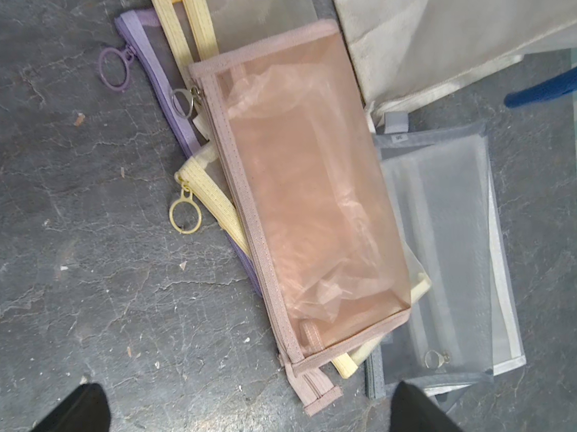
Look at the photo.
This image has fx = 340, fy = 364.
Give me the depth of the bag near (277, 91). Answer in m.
0.255
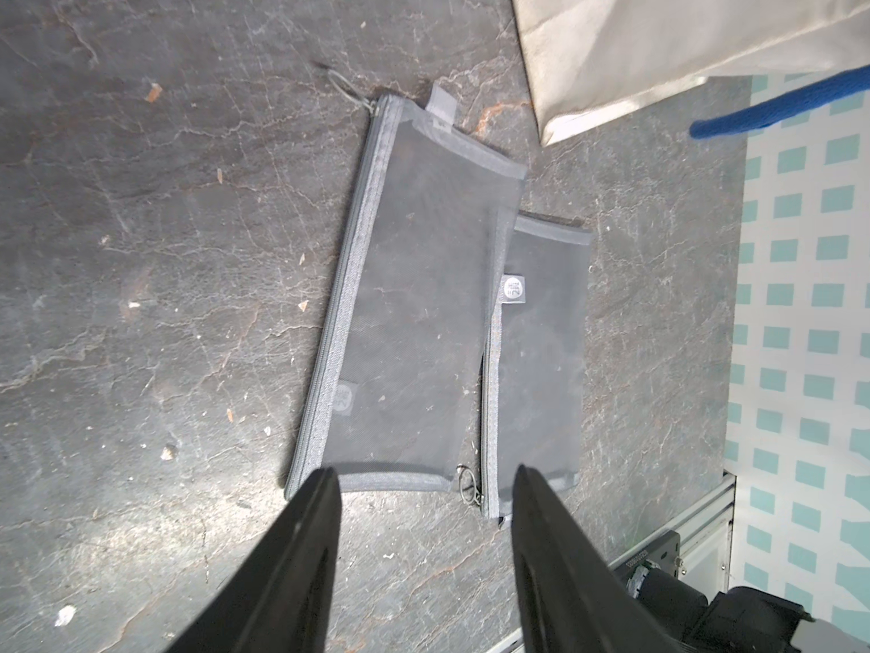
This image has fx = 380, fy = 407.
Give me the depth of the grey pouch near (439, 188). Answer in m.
0.256
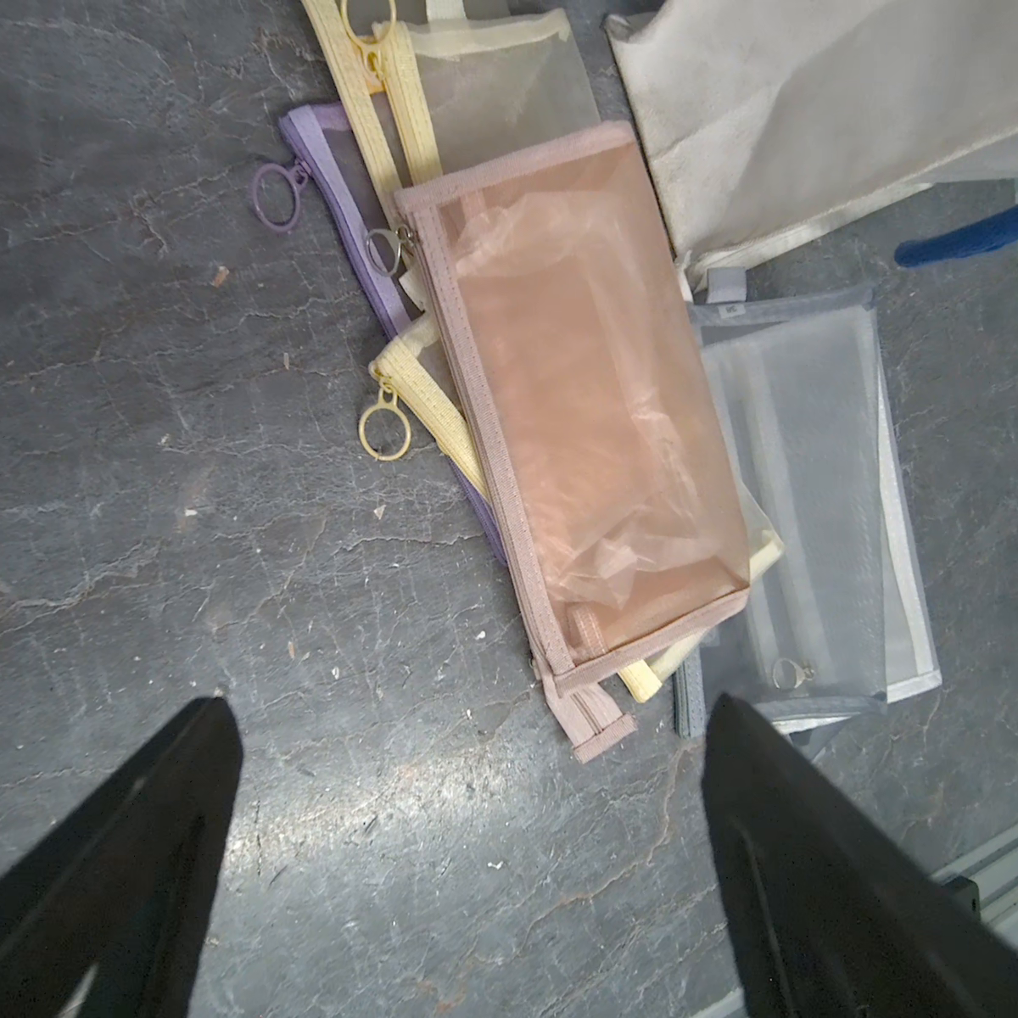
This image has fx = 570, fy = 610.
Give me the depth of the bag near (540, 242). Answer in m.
0.262
